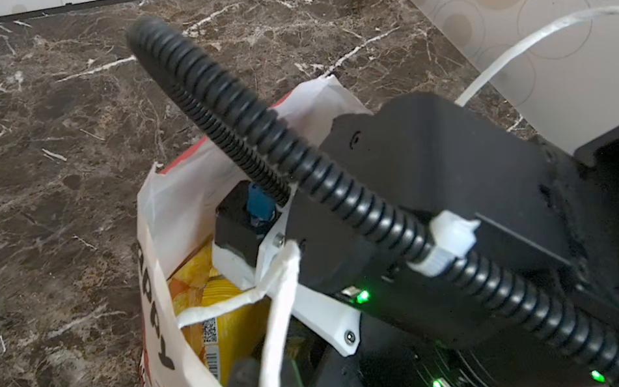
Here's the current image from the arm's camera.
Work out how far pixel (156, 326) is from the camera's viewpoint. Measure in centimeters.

17 cm

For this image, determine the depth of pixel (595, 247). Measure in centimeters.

13 cm

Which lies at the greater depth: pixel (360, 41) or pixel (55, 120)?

pixel (360, 41)

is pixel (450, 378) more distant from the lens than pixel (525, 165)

yes

